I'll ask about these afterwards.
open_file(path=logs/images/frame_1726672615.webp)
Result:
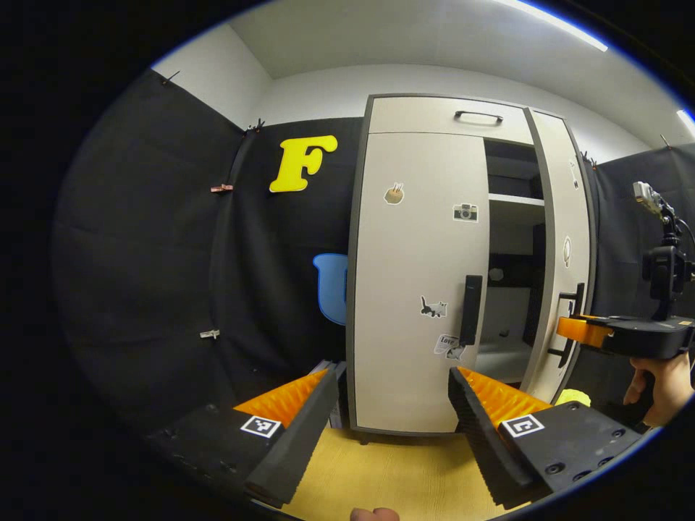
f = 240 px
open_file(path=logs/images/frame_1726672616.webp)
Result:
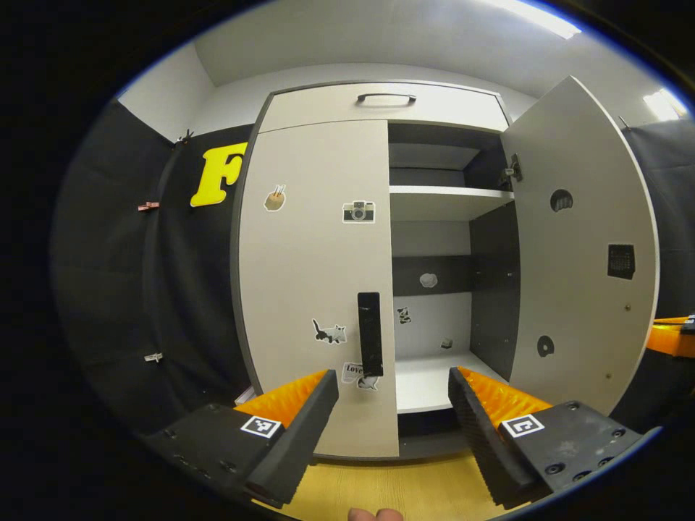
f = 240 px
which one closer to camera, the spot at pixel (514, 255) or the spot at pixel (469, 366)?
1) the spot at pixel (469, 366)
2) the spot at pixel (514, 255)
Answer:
2
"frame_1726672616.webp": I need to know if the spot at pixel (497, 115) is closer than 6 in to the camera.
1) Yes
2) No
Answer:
2
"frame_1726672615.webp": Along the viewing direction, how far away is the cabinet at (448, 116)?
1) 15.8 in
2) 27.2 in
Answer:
1
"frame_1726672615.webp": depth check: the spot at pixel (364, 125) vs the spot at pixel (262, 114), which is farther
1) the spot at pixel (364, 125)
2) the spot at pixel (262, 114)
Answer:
2
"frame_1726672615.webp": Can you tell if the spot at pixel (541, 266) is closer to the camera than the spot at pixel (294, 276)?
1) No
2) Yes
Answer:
2
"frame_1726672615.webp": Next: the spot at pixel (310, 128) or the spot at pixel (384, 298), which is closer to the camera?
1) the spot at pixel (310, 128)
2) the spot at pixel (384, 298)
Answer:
2
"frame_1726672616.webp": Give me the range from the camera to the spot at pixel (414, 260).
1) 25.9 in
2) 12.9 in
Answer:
1
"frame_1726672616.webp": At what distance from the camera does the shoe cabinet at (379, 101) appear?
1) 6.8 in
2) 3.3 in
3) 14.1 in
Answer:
3
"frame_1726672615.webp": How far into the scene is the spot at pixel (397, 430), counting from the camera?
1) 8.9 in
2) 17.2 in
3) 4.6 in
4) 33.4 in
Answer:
2
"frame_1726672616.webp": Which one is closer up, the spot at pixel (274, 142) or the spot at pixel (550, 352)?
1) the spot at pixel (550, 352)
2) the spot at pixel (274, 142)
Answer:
1
